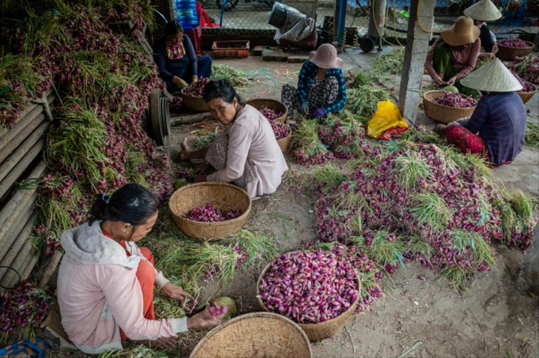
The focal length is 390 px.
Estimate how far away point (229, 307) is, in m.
2.520
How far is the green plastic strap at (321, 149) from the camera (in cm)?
428.1
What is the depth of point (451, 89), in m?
5.484
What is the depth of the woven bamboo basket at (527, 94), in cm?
539.1
